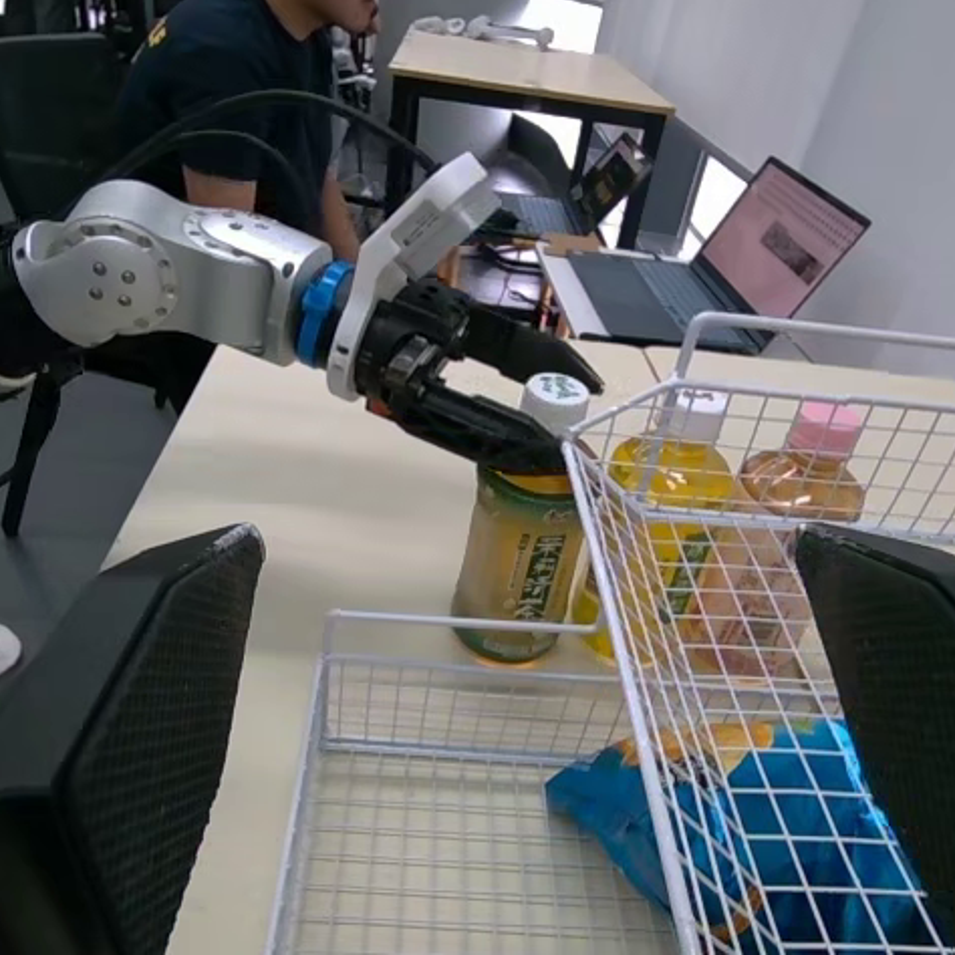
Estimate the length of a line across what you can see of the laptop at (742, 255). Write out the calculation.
Actual size ≈ 38.1 cm
Edge pixels: (603, 322), (846, 206)
Apparent size = √((846 - 603)² + (322 - 206)²) = 269 px
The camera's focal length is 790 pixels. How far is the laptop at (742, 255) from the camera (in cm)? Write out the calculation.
Distance = focal length × actual size / apparent size = 790 × 38.1 / 269 = 111.9 cm
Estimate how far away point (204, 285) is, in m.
0.338
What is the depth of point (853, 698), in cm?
9.1
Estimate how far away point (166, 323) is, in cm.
34.9
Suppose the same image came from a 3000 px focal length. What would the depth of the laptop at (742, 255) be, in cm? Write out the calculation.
Distance = focal length × actual size / apparent size = 3000 × 38.1 / 269 = 424.9 cm
